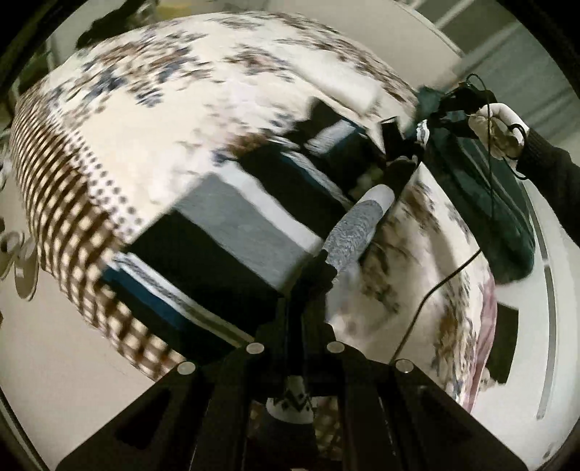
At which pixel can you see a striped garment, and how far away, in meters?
(232, 232), 0.261 meters

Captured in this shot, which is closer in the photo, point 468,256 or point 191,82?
point 191,82

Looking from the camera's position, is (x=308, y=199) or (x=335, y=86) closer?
(x=308, y=199)

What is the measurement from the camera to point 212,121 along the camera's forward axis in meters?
0.305

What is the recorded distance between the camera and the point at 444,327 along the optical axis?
40.3 centimetres

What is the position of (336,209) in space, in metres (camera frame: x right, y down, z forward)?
(0.070, -0.051, 0.341)

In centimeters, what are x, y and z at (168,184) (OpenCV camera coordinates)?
(-15.7, -7.3, 24.6)

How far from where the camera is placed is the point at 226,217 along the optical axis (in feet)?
0.868

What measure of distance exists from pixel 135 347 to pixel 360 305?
31.3 cm

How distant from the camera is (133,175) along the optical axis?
225 mm

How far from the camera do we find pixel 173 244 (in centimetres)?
22.9

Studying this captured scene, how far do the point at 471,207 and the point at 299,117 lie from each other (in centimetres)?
70.4

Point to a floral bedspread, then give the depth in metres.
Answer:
(181, 108), 0.290 metres

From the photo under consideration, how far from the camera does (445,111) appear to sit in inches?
14.07

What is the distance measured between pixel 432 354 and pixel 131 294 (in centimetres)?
53.8

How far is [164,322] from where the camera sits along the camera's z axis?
200 mm

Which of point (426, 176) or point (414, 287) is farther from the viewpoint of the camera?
point (426, 176)

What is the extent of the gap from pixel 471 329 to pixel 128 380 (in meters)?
0.794

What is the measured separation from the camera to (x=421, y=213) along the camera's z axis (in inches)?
19.52

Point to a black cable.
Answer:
(434,289)
